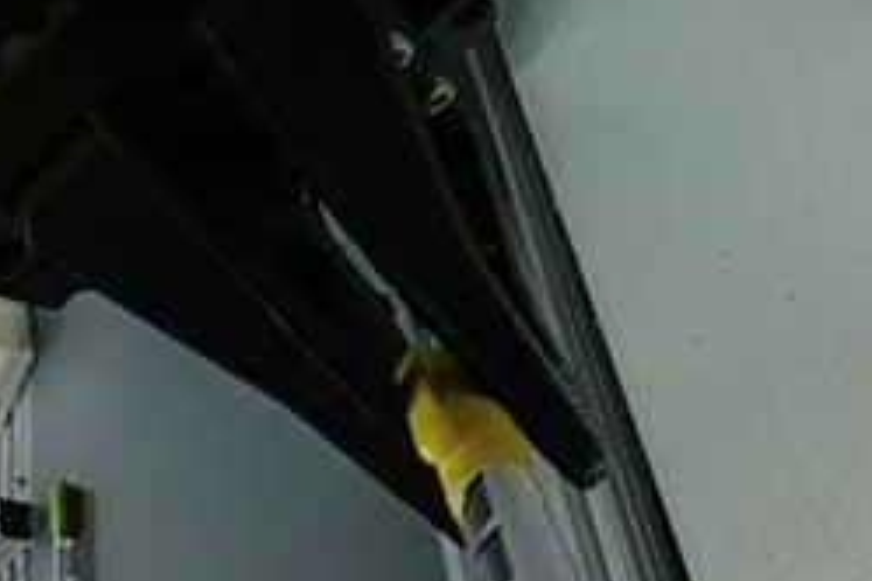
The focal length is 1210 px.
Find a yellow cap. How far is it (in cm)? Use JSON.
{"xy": [457, 425], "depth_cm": 14.5}
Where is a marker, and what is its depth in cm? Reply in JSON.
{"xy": [68, 502], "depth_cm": 76.5}
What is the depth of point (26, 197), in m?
0.15
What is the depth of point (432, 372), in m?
0.15
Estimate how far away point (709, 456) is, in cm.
43.0
